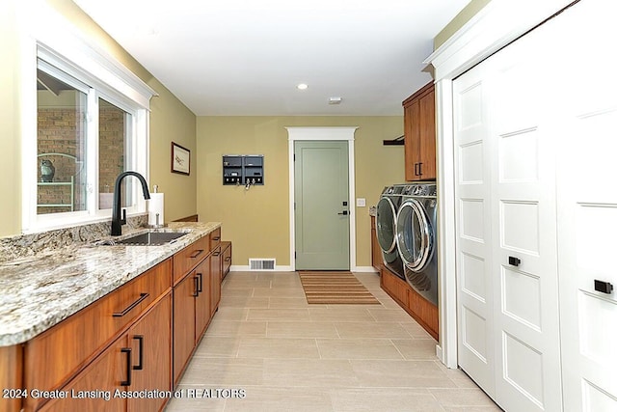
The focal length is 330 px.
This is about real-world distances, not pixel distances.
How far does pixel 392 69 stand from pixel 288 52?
1080 millimetres

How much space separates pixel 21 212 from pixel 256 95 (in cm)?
276

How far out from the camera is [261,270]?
4.98 m

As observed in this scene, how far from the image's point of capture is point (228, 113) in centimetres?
476

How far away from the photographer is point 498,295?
5.73ft

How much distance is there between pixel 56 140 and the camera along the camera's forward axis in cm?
203

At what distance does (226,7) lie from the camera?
203 centimetres

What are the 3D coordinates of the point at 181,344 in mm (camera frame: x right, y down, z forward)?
(-746, 817, 1916)

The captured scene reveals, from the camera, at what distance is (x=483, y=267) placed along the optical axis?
1888 millimetres

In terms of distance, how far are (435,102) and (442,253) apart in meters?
1.09

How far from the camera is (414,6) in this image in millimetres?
2025

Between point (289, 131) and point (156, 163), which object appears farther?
point (289, 131)

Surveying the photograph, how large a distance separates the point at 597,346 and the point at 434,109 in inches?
70.1

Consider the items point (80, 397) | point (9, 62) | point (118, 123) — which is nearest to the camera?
point (80, 397)

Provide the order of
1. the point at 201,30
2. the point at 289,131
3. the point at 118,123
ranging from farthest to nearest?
the point at 289,131, the point at 118,123, the point at 201,30

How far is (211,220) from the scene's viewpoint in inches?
195

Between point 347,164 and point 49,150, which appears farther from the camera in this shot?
point 347,164

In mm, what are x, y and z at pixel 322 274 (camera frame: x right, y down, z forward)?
(208, 1020, 4848)

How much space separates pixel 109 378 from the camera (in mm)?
1097

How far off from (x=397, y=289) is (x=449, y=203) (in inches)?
65.4

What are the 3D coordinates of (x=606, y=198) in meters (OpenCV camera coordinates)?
(1.07, -0.03, 1.16)

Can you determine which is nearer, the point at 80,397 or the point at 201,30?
the point at 80,397

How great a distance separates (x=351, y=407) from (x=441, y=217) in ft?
4.29
